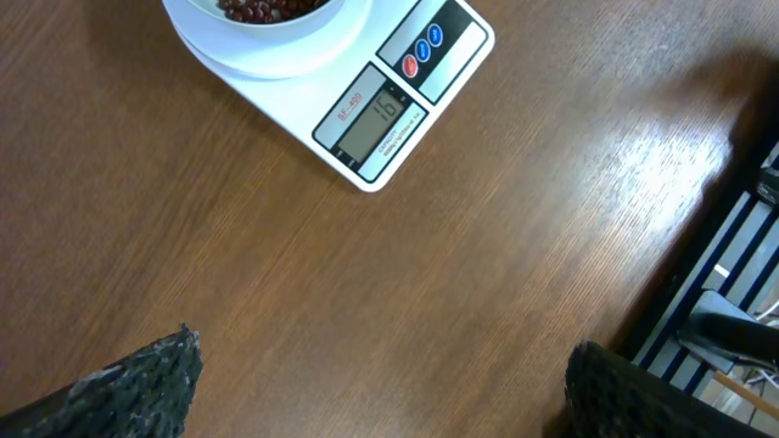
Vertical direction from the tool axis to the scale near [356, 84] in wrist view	up
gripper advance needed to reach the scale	220 millimeters
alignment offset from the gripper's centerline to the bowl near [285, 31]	left: 61 millimeters; up: 70 millimeters
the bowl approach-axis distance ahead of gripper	184 millimeters
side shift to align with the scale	left: 24 millimeters
